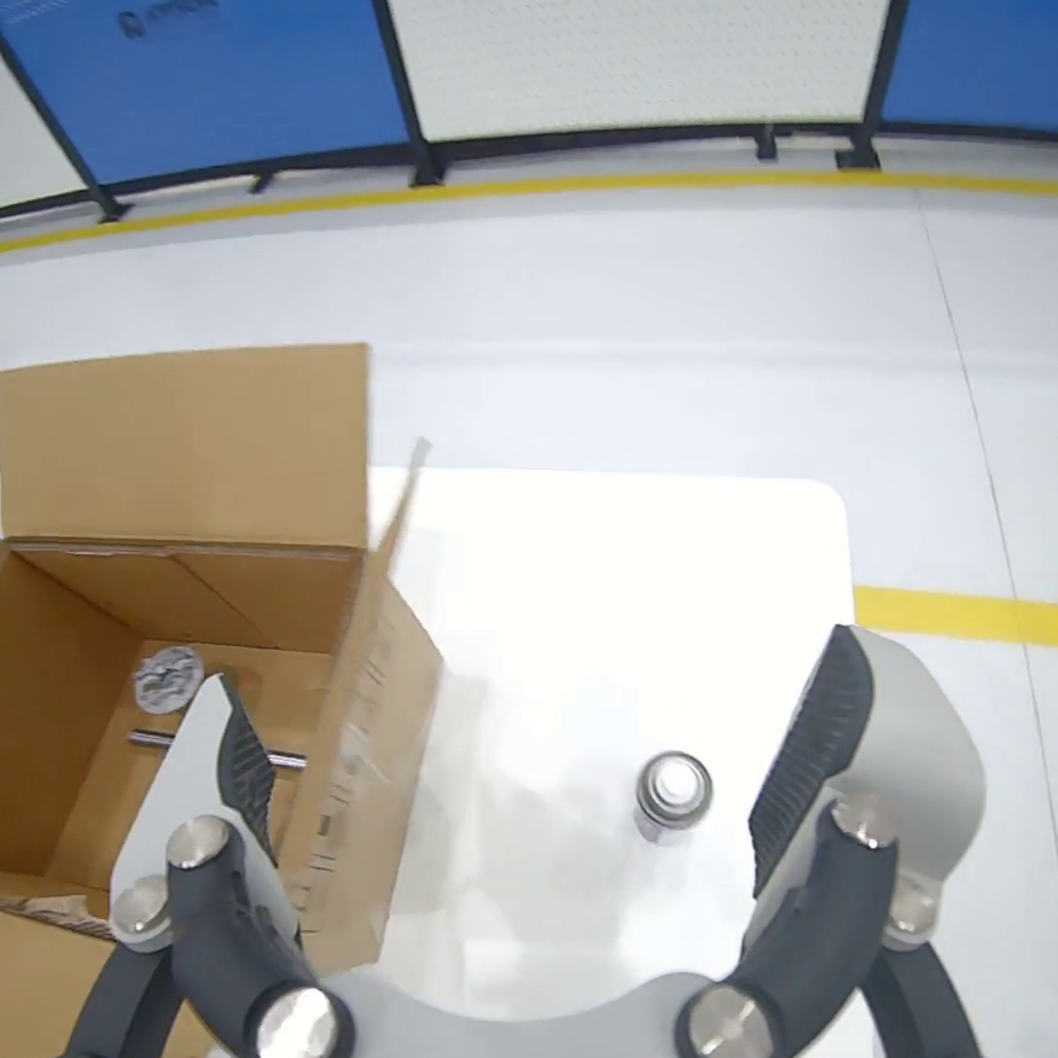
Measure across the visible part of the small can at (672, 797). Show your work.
Real size ≈ 4.2 cm
Opposite edges: (635, 797), (711, 797)
Size in pixels = 711 − 635 = 76 px
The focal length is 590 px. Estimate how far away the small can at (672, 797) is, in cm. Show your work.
Distance = focal length × real size / size in pixels = 590 × 4.2 / 76 = 32.6 cm
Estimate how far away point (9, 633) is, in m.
0.431
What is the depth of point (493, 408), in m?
1.476
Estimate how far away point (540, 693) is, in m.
0.463
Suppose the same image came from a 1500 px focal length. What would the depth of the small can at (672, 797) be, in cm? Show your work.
Distance = focal length × real size / size in pixels = 1500 × 4.2 / 76 = 82.9 cm
